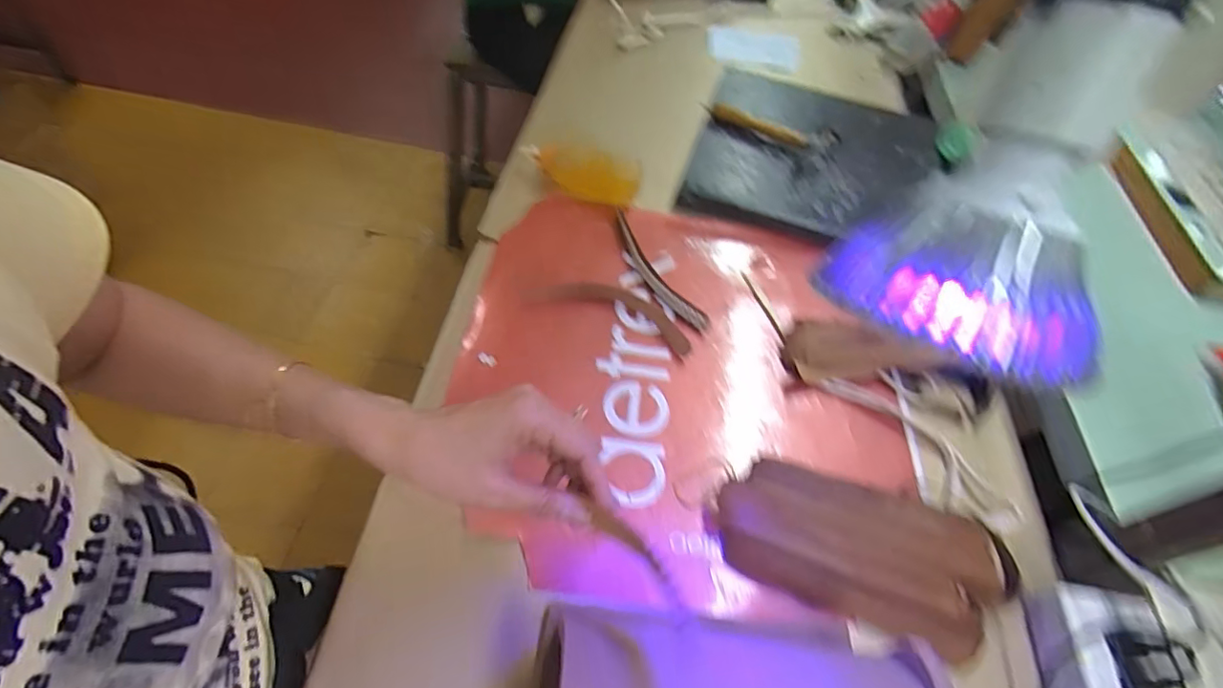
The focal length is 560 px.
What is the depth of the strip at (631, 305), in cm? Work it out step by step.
Endpoints: (527, 291), (690, 352)
Real size ~ 16.9 cm
Apparent size = sqrt((690 - 527)**2 + (352 - 291)**2) = 174 px
Distance = focal length * real size / apparent size = 560 * 16.9 / 174 = 54.4 cm
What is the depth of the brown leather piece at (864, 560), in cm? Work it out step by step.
Endpoints: (723, 485), (1004, 601)
Real size ~ 22.3 cm
Apparent size = sqrt((1004 - 723)**2 + (601 - 485)**2) = 304 px
Distance = focal length * real size / apparent size = 560 * 22.3 / 304 = 41.1 cm
